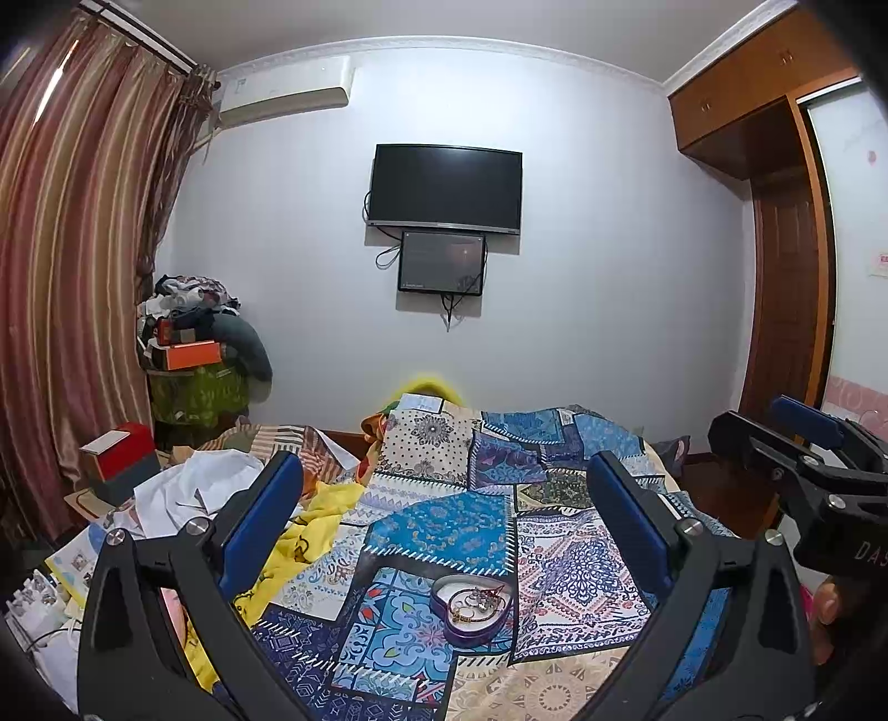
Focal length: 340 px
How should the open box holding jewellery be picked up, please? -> Gently, keeping it level
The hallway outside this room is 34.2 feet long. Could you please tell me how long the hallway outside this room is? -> 34.2 feet
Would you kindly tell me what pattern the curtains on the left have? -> Vertical stripes
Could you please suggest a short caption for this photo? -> Gripper over a cluttered bed
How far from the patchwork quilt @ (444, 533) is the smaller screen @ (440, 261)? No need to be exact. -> I get 127 centimetres.
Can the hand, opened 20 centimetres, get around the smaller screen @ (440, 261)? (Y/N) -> N
